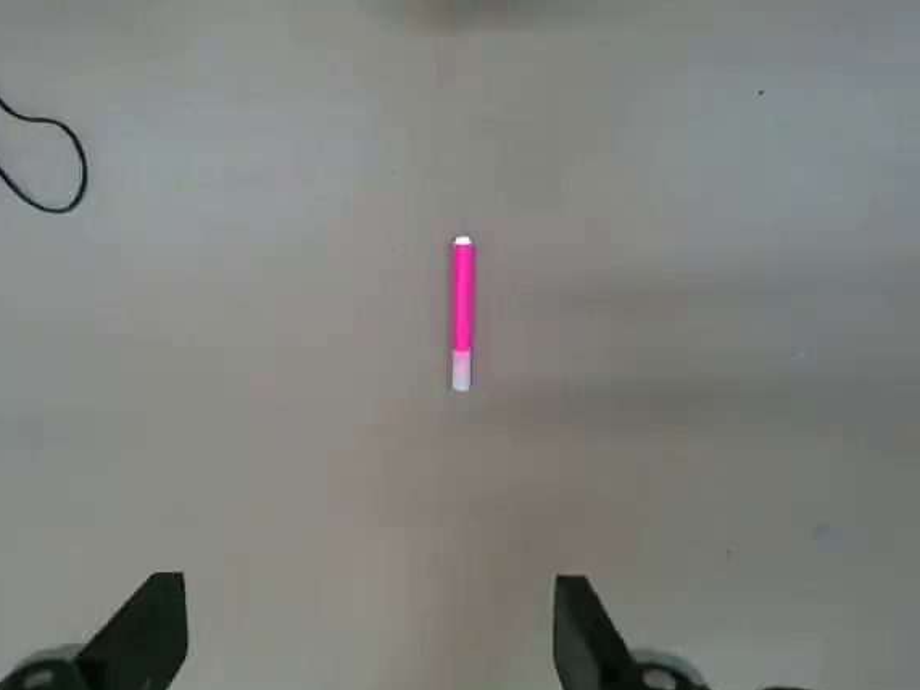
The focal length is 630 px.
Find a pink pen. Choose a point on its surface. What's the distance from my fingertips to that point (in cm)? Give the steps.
Where the fingertips would meet: at (374, 584), depth ~ 15.6 cm
Pink pen: at (463, 244), depth ~ 52.8 cm
Ahead = object depth - fingertip depth = 52.8 - 15.6 = 37.2 cm
Right of the fingertips ~ 5.6 cm
Down from the fingertips ~ -16.6 cm
Straight-line distance = sqrt(ahead**2 + right**2 + down**2) = sqrt(37.2**2 + 5.6**2 + (-16.6)**2) = 41.1 cm
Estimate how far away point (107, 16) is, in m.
0.50
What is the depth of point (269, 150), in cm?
52.5
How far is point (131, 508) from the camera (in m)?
0.61
